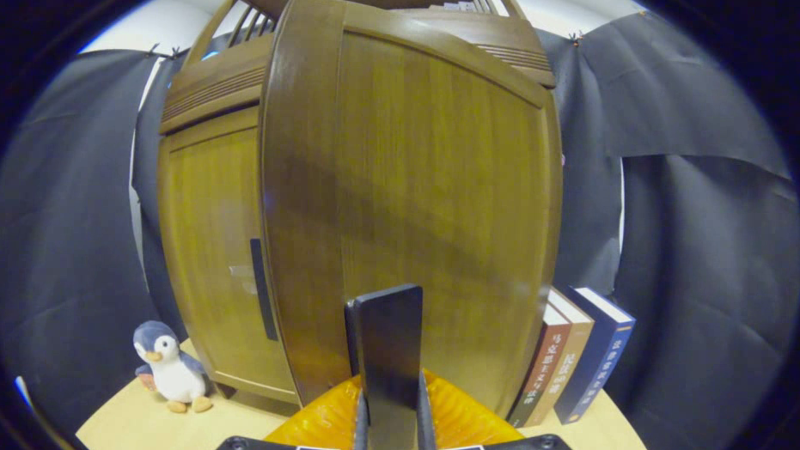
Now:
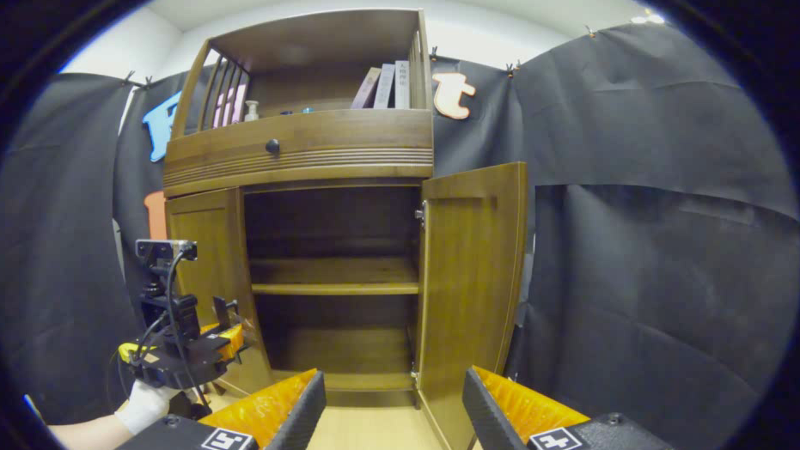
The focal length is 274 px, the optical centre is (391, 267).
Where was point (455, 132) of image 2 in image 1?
hidden
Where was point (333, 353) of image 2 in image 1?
hidden
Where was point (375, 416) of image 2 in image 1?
hidden
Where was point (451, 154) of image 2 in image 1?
hidden
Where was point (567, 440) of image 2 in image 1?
on the gripper
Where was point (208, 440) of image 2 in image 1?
on the gripper
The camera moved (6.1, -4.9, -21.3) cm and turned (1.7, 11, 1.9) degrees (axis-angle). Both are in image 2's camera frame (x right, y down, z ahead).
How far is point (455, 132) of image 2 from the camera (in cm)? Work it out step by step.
Same point in image 1: hidden, so can't triangulate
Depth ≈ 95.4 cm
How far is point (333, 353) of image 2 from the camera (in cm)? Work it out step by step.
Same point in image 1: hidden, so can't triangulate
Depth ≈ 75.2 cm
